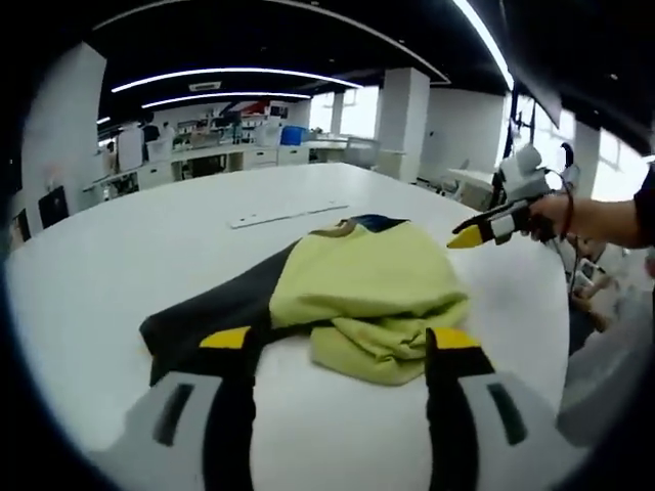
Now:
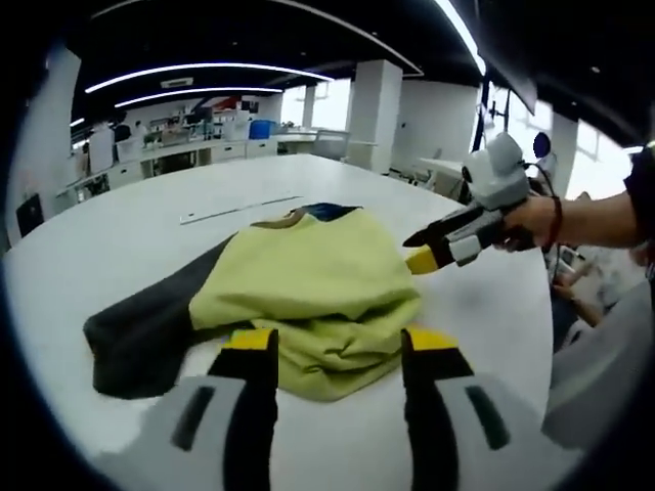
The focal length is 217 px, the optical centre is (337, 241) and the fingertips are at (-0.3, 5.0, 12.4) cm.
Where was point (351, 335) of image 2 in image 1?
[418, 329]
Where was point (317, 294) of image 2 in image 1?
[388, 295]
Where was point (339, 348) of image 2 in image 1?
[409, 339]
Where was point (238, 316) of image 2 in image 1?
[318, 315]
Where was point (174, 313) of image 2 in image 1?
[252, 313]
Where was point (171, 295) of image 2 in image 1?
[244, 295]
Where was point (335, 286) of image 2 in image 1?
[401, 289]
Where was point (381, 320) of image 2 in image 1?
[436, 318]
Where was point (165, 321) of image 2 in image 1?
[240, 321]
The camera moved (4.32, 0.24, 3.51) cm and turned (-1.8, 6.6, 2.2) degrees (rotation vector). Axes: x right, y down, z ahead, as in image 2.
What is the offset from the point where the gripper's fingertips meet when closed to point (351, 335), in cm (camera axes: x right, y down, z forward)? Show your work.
Same point in image 1: (418, 329)
Lens distortion: too large to triangulate
Estimated depth ≈ 14.2 cm
Right of the camera ≈ 1.0 cm
Down from the camera ≈ 6.6 cm
Offset = (right, down, depth) − fingertips = (1.0, 6.6, 14.2) − (-0.3, 5.0, 12.4) = (1.3, 1.6, 1.8) cm
Would closing now pinch that exact spot? no
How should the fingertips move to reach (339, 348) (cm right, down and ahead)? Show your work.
Same point in image 1: (409, 339)
Lens distortion: too large to triangulate
Estimated depth ≈ 13.5 cm
Right of the camera ≈ 0.1 cm
Down from the camera ≈ 7.3 cm
Offset = (right, down, depth) − fingertips = (0.1, 7.3, 13.5) − (-0.3, 5.0, 12.4) = (0.4, 2.3, 1.1) cm
Would closing now pinch that exact spot? no
